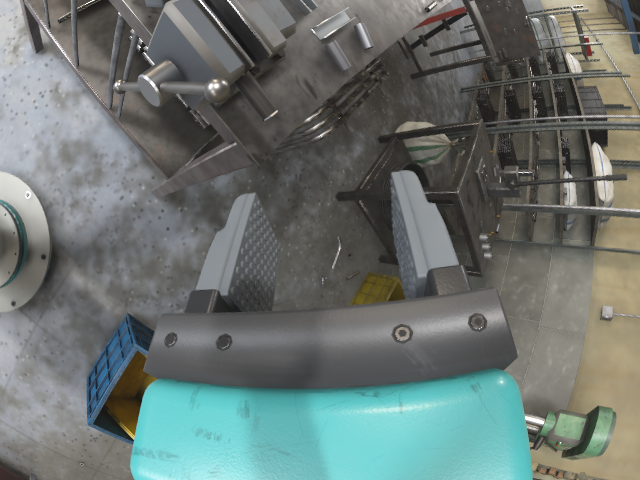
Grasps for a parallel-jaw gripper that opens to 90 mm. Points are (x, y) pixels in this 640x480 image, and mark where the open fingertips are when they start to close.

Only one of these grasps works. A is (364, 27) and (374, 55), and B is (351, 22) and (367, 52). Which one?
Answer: B

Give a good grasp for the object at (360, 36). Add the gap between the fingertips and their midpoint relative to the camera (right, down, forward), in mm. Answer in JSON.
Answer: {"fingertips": [[354, 23], [366, 52]], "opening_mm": 75, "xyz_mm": [88, -442, 521]}

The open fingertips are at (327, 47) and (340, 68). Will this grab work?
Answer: No

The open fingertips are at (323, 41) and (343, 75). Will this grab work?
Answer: Yes

